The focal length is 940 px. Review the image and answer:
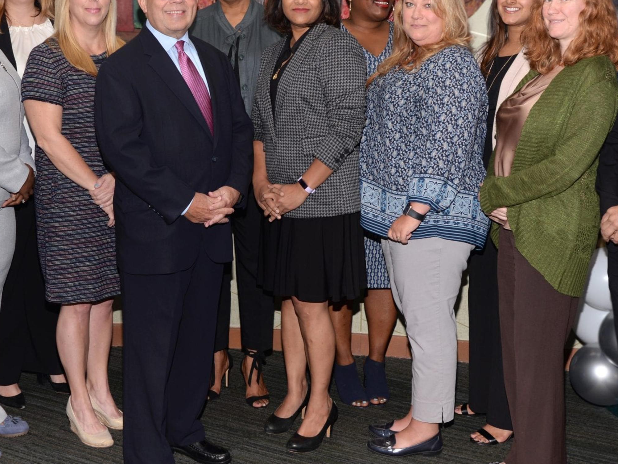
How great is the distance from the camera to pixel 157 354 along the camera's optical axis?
298cm

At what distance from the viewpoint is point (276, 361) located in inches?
180

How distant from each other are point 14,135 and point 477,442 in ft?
6.60

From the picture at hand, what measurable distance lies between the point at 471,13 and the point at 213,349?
2.04 m

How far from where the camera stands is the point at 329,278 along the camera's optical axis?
3.28 metres

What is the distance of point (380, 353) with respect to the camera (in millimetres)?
3996

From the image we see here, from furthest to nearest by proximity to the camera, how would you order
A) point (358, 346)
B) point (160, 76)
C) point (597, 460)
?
point (358, 346)
point (597, 460)
point (160, 76)

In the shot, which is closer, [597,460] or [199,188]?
[199,188]

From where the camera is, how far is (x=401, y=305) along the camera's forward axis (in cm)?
328

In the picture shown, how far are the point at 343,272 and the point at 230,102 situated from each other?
0.71m

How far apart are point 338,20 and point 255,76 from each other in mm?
417

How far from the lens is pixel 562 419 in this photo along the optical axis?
3081 mm

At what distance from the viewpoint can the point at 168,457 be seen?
305cm

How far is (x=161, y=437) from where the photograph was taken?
10.0ft

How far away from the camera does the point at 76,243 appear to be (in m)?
3.26

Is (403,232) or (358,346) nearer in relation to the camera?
(403,232)

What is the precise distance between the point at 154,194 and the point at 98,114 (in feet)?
1.01

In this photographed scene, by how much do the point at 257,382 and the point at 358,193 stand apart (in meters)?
1.08

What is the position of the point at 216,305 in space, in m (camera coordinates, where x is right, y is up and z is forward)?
(-0.31, -0.24, 3.12)

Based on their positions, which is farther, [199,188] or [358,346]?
[358,346]

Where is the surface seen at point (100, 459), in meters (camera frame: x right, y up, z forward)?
(-0.74, -0.80, 3.30)

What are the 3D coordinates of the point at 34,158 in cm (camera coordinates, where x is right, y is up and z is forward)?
(-100, 27, 334)

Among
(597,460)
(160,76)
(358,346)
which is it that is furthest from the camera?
(358,346)
